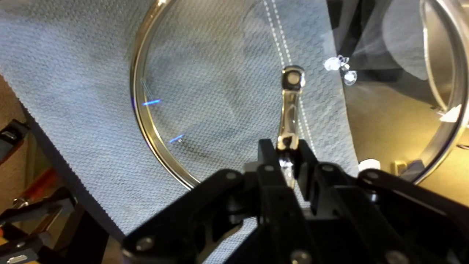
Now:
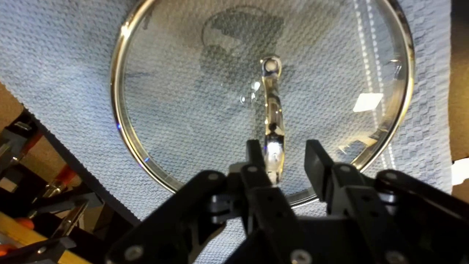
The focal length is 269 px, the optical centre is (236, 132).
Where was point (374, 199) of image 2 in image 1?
on the gripper
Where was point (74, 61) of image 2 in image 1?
[78, 76]
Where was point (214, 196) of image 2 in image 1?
on the gripper
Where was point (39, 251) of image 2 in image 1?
[18, 246]
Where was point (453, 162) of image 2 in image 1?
[359, 163]
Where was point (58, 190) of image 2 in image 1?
[26, 203]
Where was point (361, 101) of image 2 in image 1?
hidden
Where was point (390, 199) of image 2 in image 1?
moved
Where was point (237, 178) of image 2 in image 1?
on the gripper
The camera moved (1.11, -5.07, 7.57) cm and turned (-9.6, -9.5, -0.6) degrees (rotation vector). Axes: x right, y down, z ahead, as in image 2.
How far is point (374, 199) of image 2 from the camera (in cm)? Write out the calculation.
In image 1: it moves with the camera, so can't triangulate
Depth ≈ 9.7 cm
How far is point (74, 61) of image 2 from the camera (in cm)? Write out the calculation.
In image 1: (78, 76)
Lens distortion: small
With the camera's turn undone = (78, 76) rotated by (9.6, 9.5, 0.6) degrees = (128, 32)
Disparity in x = 128 − 74 = 54 px
Pixels from centre = 128 − 236 = -108 px
Depth = (focal length × move right − pixels from centre × move ahead) / disparity = (269 × 1.11 − (-108) × 7.57) / 54 = (298.59 − (-817.56)) / 54 = 1116.15 / 54 = 20.7 cm
